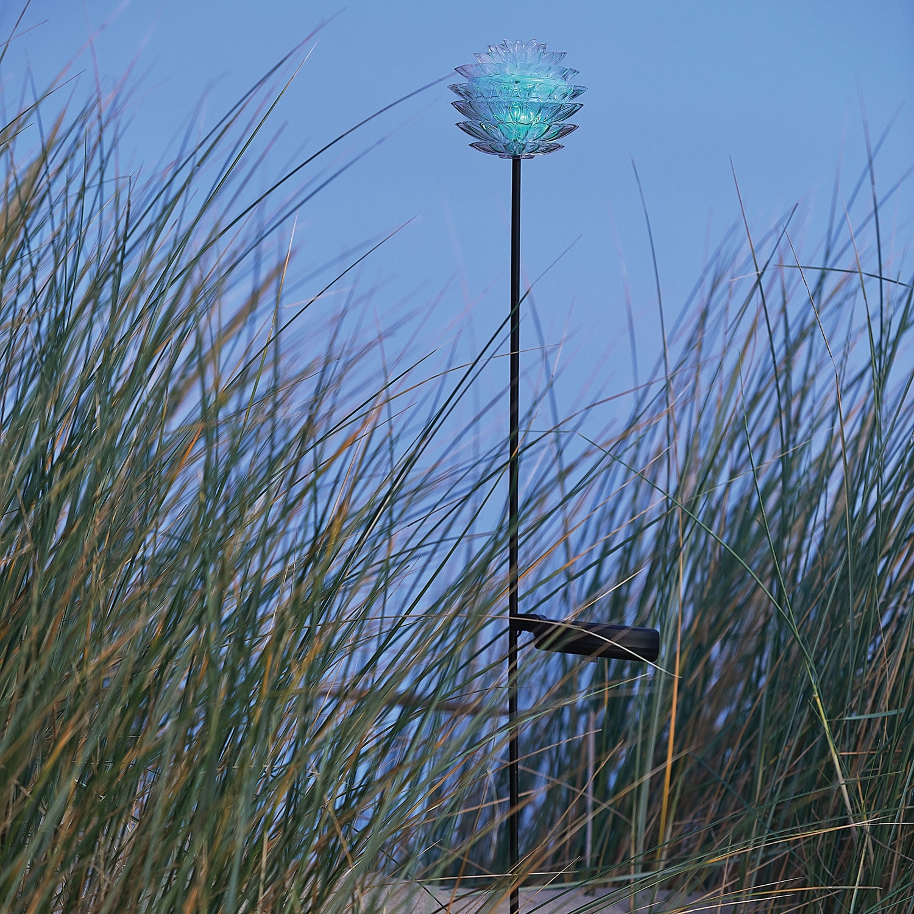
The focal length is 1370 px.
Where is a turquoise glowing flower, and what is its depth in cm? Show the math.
Pixel: (517, 100)
Edges: (454, 107), (584, 89)
Span in the image = √((584 - 454)² + (107 - 89)²) = 131 px
Physical span ≈ 12.0 cm
Depth = focal length × physical span / span in the image = 1370 × 12.0 / 131 = 125.5 cm
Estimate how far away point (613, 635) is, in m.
1.121
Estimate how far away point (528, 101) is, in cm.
124.3
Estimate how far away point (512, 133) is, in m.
1.261
